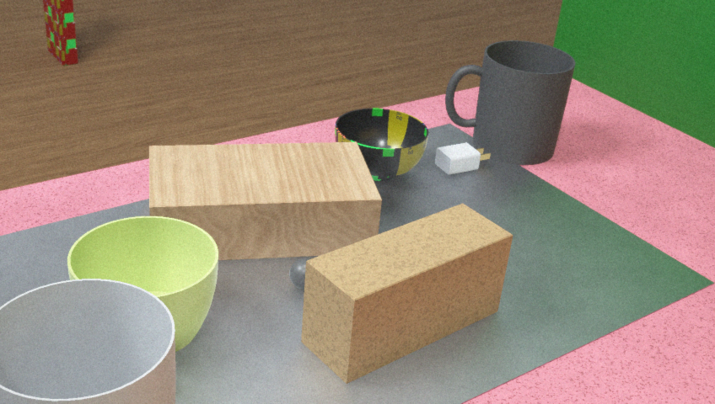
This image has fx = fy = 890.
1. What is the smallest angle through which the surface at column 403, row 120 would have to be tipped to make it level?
87 degrees
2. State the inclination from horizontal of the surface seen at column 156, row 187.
0 degrees
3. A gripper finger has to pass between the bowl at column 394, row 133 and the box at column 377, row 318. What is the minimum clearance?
5.9 in
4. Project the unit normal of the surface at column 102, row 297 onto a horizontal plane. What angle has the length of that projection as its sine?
90 degrees
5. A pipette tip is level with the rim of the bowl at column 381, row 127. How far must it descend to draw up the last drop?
1.9 in
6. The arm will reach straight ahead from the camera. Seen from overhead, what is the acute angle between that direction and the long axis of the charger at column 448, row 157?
60 degrees
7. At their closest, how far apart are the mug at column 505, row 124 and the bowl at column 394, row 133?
2.3 in
